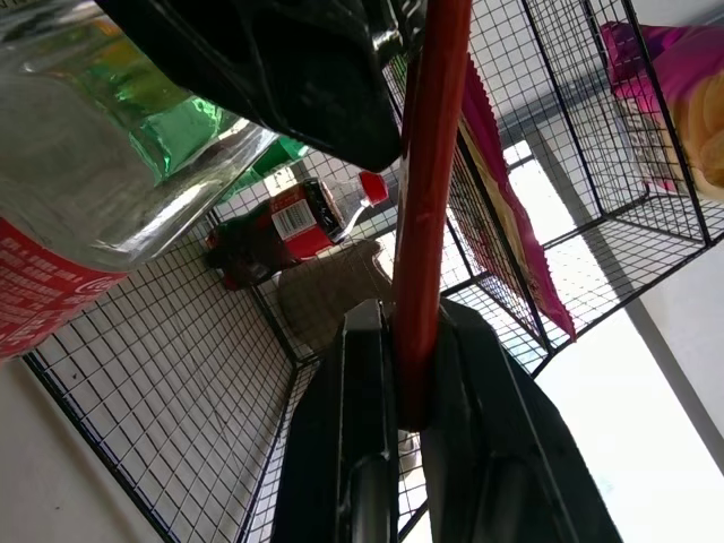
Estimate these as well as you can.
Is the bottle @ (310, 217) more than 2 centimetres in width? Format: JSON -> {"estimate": true}
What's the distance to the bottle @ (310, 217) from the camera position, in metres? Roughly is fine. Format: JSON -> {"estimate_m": 0.34}
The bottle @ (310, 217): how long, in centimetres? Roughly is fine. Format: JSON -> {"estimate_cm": 15}
